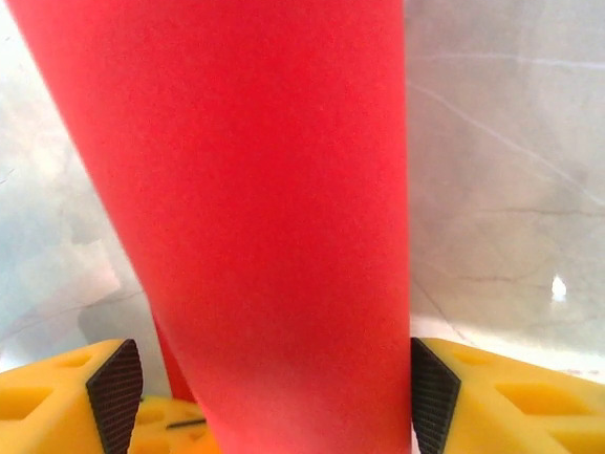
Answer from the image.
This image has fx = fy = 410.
In a straight line, how far is the paper near <249, 160> from the fingertips (cm)? Answer in JSON. -> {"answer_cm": 5.3}
